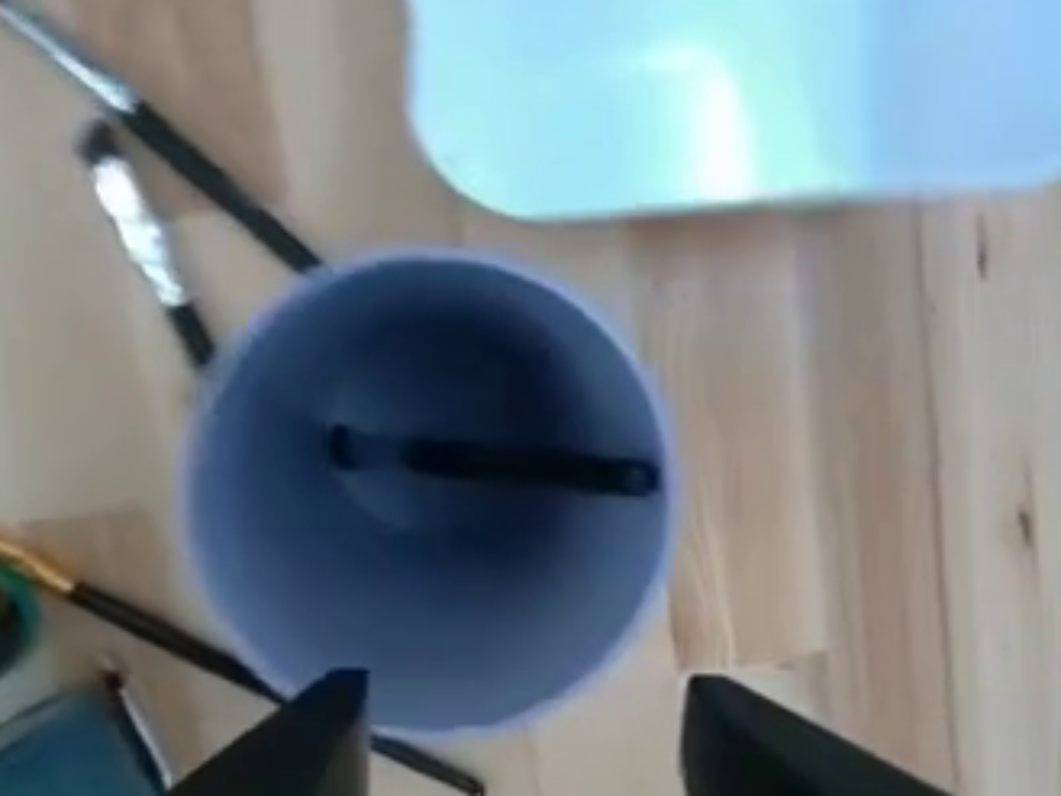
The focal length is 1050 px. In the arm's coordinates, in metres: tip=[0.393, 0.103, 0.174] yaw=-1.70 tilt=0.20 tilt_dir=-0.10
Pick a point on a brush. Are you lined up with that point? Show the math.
Brush: pixel (495, 462)
Where the gripper would land: (475, 509)
Error right in the image ~ 0.005 m
Error up in the image ~ 0.014 m
Image right, in the arm's axes = (cos(yaw), sin(yaw)) = (cos(-1.70), sin(-1.70)) = (-0.129, -0.992)
Image up, in the arm's axes = (-sin(yaw), cos(yaw)) = (0.992, -0.129)
Move = error right * image right + error up * image up = 0.005 * (-0.129, -0.992) + 0.014 * (0.992, -0.129) = (0.013, -0.007) m
New position = tip + move = (0.393, 0.103) + (0.013, -0.007) = (0.406, 0.096) m
Distance to move = sqrt(0.013**2 + (-0.007)**2) = 0.015 m
Lined up (within 0.02 m)? 0.015 < 0.02, so yes
